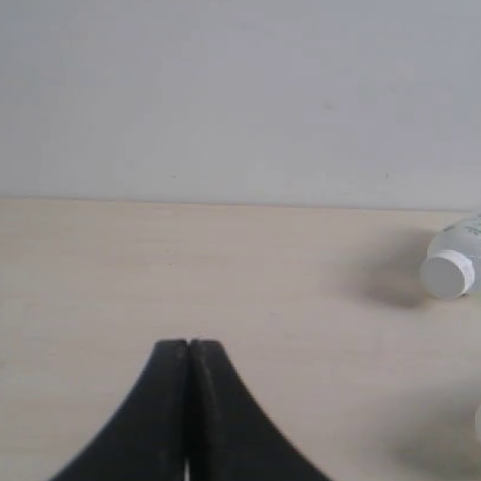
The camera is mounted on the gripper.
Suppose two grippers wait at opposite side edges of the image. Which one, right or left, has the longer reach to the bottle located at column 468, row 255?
Left.
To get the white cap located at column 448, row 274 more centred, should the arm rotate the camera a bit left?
No.
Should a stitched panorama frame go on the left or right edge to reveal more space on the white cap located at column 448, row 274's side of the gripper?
Right.
